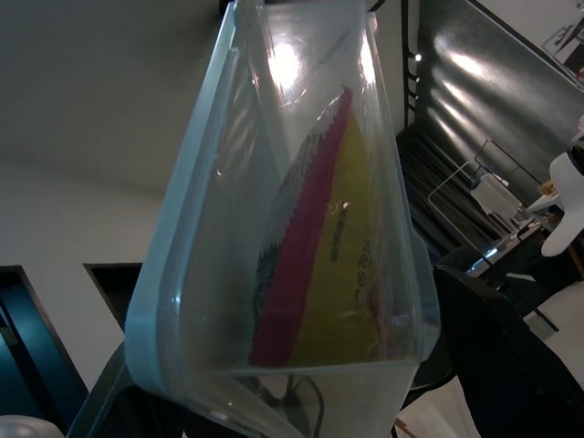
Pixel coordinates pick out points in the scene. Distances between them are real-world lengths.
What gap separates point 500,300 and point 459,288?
11 mm

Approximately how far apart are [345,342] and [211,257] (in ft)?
0.114

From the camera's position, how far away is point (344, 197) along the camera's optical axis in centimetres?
10.1

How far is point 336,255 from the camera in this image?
91 mm

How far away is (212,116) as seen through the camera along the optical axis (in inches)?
3.60

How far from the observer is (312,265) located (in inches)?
3.55

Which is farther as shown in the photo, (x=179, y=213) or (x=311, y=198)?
(x=311, y=198)

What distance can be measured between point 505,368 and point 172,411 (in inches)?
2.54

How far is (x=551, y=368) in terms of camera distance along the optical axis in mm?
66

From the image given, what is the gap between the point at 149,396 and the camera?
67 mm

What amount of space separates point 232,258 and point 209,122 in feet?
0.109

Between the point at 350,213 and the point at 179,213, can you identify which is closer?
the point at 179,213

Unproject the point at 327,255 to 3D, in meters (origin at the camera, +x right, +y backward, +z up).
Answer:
(0.009, -0.091, -0.010)

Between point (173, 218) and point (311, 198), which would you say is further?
point (311, 198)

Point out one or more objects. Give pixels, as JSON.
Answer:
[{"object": "container", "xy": [210, 274]}]

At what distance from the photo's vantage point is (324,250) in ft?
0.303

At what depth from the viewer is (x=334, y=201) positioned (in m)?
0.100

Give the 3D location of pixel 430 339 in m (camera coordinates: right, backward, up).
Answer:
(0.027, -0.072, -0.024)
